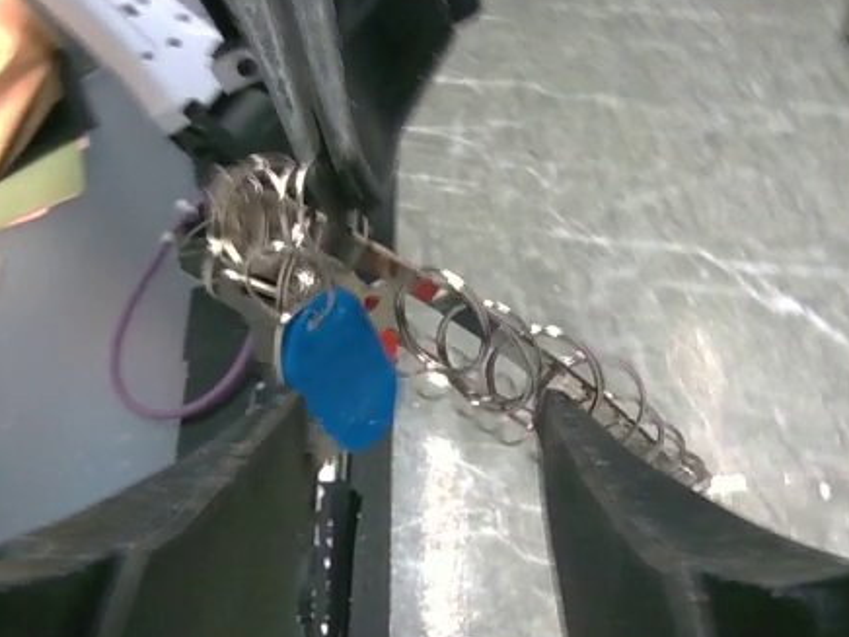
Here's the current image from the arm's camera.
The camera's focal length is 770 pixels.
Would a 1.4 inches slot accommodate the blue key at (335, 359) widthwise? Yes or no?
Yes.
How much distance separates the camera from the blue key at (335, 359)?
Its depth is about 14.0 centimeters.
